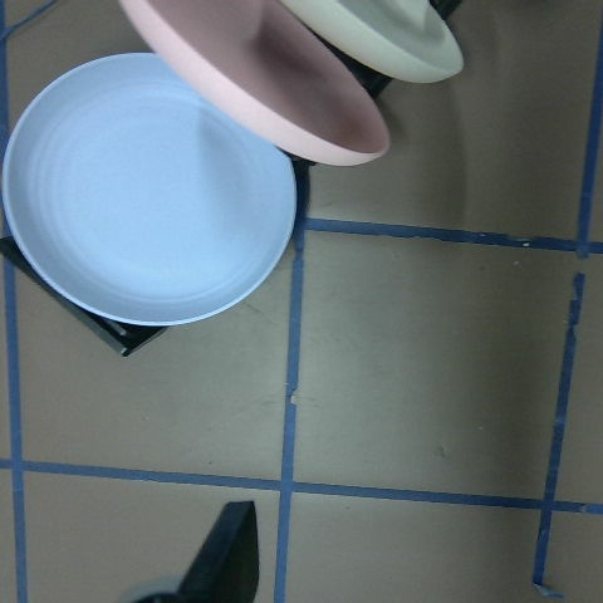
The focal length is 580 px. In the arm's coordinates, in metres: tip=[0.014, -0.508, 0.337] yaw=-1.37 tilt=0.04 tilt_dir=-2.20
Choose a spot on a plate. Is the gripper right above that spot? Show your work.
Plate: at (151, 207)
Spot straight below the gripper: (392, 314)
Gap right in the picture ~ -0.191 m
Gap up in the picture ~ 0.096 m
Picture right, in the arm's axes = (cos(yaw), sin(yaw)) = (cos(-1.37), sin(-1.37)) = (0.199, -0.980)
Picture up, in the arm's axes = (-sin(yaw), cos(yaw)) = (0.980, 0.199)
Move = gap right * picture right + gap up * picture up = -0.191 * (0.199, -0.980) + 0.096 * (0.980, 0.199) = (0.056, 0.206) m
New position = tip + move = (0.014, -0.508) + (0.056, 0.206) = (0.070, -0.302) m
Length of the move = sqrt(0.056**2 + 0.206**2) = 0.213 m
Lined up (within 0.02 m)? 0.213 >= 0.02, so no
